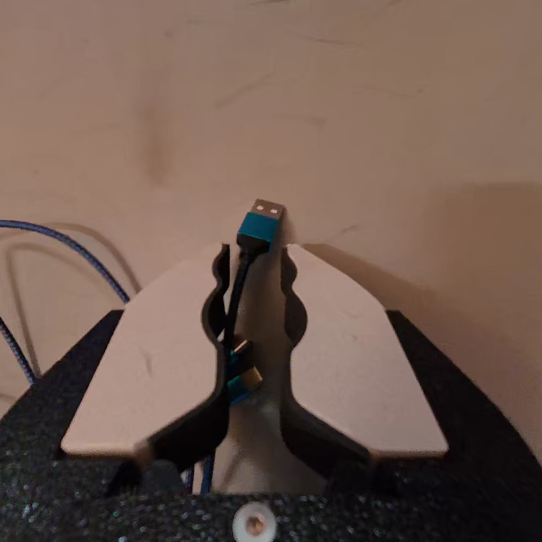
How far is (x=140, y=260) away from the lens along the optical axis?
6.49 inches

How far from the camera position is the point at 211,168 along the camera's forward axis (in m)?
0.162

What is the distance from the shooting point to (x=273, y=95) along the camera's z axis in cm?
15.9

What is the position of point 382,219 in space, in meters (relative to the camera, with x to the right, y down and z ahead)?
(0.045, -0.021, 0.149)

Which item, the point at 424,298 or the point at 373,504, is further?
the point at 424,298

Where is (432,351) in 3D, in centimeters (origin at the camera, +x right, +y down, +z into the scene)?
(3.6, 1.8, 8.3)

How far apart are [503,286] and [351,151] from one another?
7.9 cm

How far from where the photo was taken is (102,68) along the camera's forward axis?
6.80 inches

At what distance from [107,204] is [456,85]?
15.8 cm

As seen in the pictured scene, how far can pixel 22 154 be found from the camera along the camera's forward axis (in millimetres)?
177

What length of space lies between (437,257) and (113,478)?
0.133 m

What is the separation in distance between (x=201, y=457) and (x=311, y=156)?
12.3cm

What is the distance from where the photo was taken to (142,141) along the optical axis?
0.168 meters

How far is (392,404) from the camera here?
71 millimetres

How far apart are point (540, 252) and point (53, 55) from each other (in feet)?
0.769

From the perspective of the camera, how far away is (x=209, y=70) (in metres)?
0.164

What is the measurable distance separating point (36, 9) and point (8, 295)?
5.67 inches

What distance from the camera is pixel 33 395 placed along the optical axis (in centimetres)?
6.9

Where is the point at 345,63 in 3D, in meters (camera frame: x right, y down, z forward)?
(0.031, -0.087, 0.155)
